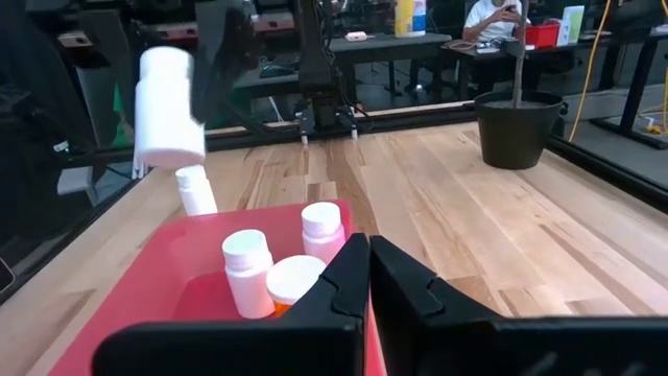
The span of the white cap located at <320, 214> from edge to edge is 35 millimetres.
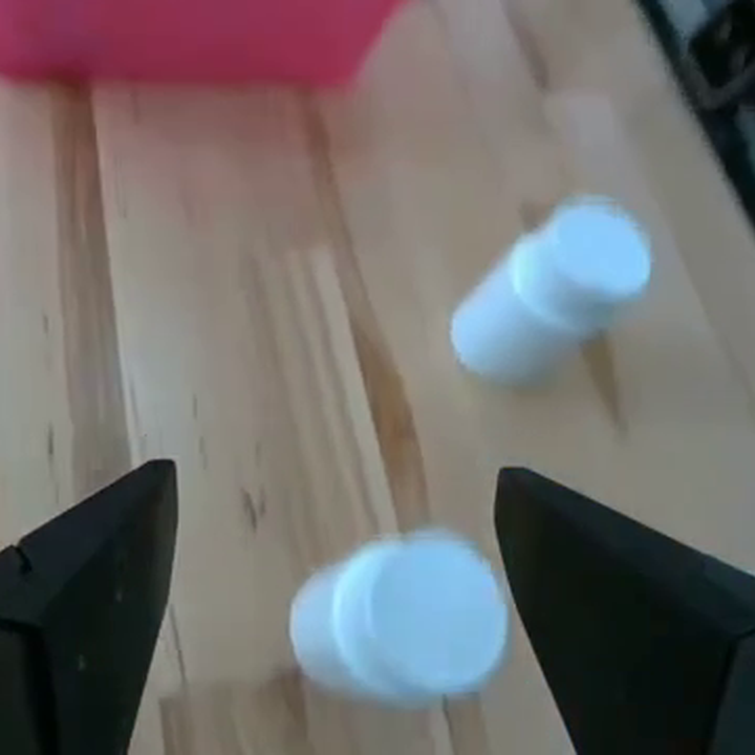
The span of the white-capped bottle located at <567, 279> from edge to edge is 39 millimetres.
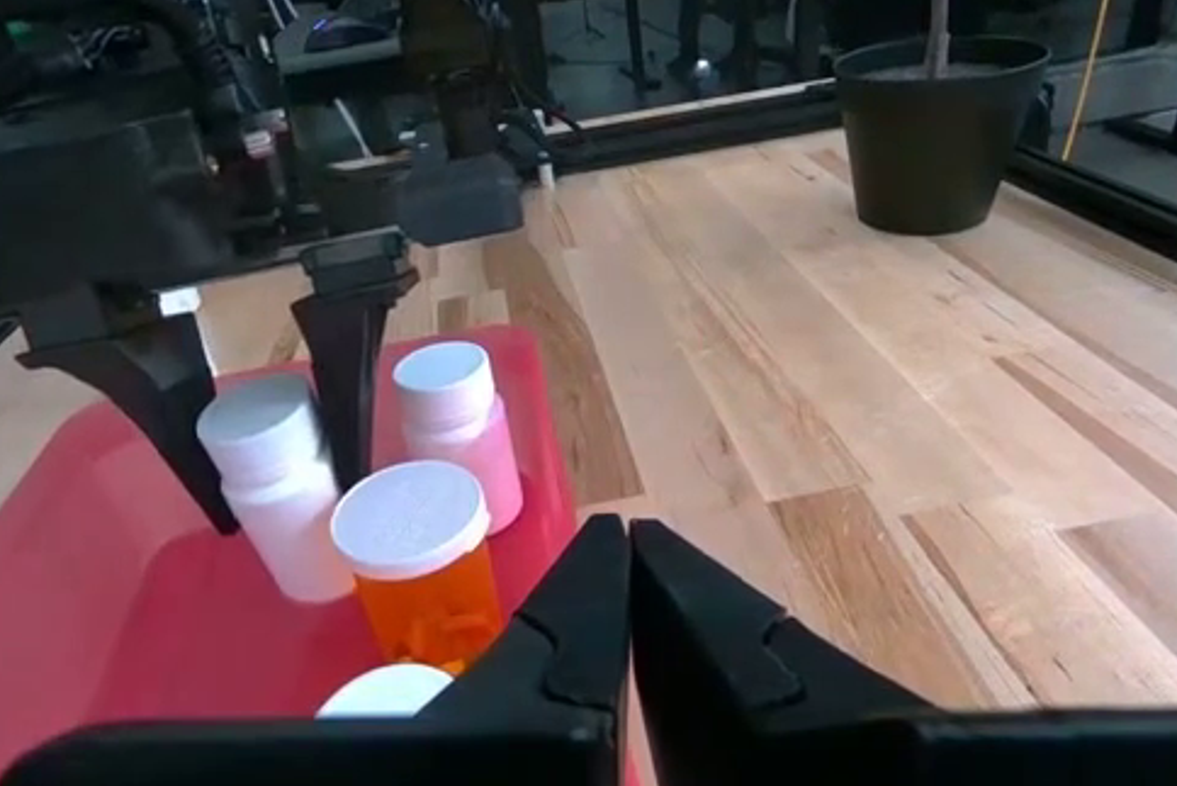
The span of the pill bottle located at <258, 424> from edge to edge is 31 millimetres.
